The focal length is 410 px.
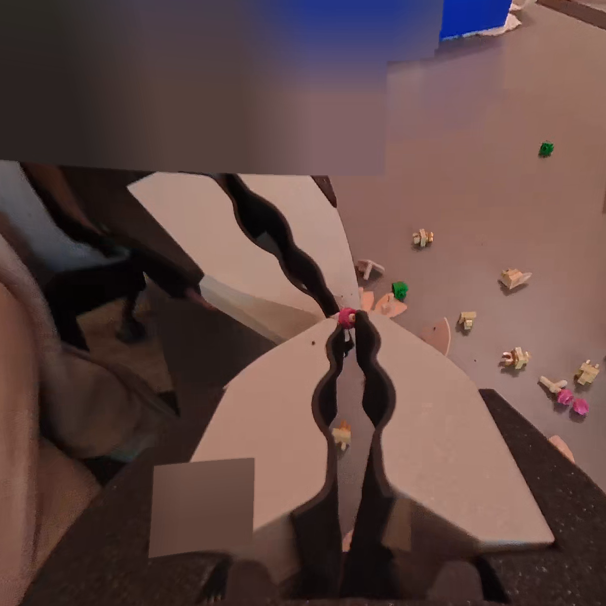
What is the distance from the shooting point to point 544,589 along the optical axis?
4.9 cm

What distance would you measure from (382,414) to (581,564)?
5.0 centimetres

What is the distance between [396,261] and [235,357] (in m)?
0.116

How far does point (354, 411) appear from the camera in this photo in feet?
0.622

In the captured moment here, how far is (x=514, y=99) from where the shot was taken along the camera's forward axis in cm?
38.8

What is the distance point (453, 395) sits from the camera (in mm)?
86

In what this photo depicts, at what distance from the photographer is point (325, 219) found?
0.164m

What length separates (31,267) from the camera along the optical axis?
26.6cm

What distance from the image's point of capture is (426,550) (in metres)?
0.061

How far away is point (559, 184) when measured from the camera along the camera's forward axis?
29.2cm

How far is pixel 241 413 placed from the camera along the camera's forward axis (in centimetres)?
8.8

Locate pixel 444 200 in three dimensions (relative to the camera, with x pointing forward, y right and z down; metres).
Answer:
(0.295, 0.104, -0.072)

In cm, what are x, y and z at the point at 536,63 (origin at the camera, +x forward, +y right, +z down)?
(43.7, 25.0, -25.1)

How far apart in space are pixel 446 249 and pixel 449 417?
0.199m

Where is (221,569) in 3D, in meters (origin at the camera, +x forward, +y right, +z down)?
(0.058, -0.012, 0.040)
